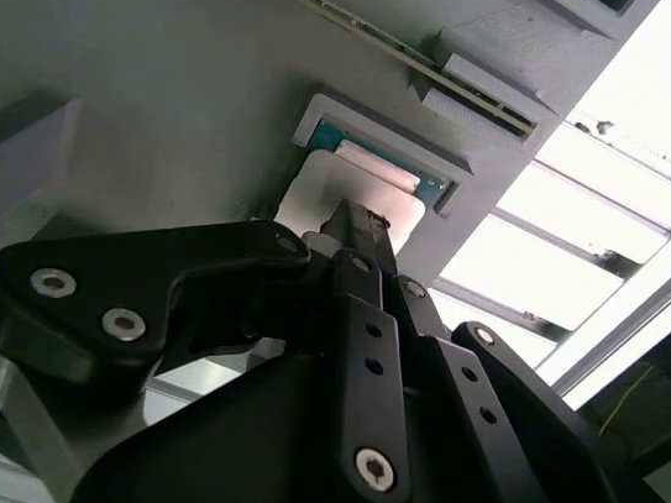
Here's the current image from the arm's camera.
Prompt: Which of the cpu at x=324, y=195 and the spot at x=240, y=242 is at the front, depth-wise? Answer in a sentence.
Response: The spot at x=240, y=242 is nearer.

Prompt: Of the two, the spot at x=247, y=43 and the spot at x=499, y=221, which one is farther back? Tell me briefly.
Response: Farther: the spot at x=499, y=221

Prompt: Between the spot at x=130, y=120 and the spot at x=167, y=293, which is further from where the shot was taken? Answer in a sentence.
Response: The spot at x=130, y=120 is deeper.

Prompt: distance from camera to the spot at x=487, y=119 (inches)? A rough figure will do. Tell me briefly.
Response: About 5 in.

